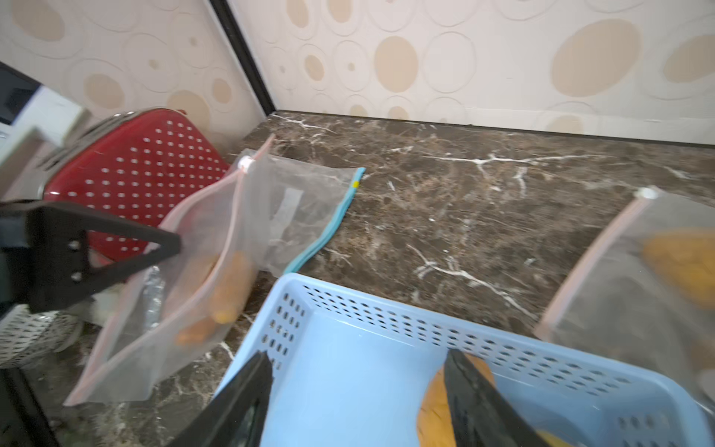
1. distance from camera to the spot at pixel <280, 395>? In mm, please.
It's 287 millimeters away.
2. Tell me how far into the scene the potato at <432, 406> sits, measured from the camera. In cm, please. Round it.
It's roughly 22 centimeters from the lens.
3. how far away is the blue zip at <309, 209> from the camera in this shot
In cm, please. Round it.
Depth: 46 centimeters.
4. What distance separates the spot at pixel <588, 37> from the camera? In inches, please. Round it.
15 inches, roughly.
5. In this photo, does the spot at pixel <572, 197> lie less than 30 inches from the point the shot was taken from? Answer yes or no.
Yes.
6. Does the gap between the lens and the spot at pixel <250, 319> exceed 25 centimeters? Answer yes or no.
Yes.
